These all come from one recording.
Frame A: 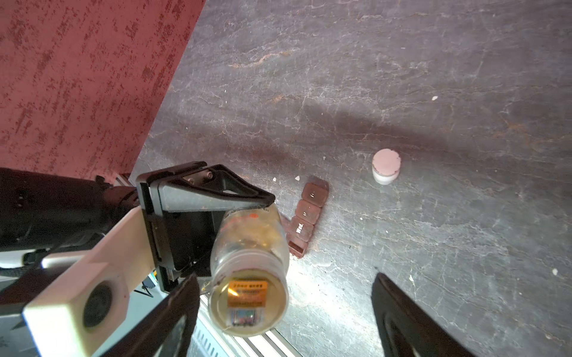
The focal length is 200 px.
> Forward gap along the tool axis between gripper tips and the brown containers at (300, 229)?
Around 8 inches to go.
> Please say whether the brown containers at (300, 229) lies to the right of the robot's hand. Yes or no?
yes
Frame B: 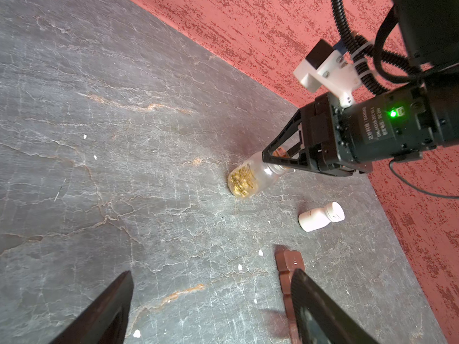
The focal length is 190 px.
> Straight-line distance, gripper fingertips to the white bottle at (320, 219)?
13 inches, roughly.
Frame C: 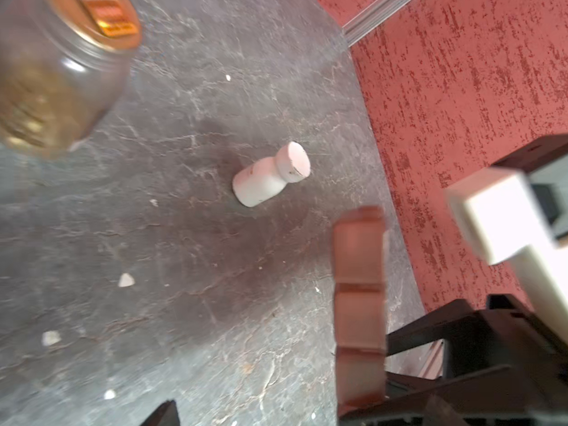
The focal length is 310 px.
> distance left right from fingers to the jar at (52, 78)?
4 inches to the left to line up with the jar at (52, 78).
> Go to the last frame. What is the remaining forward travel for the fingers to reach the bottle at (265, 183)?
It's 8 inches.
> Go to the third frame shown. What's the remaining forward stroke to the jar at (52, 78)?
4 inches.
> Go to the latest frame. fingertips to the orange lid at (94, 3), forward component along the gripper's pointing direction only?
That'd be 4 inches.
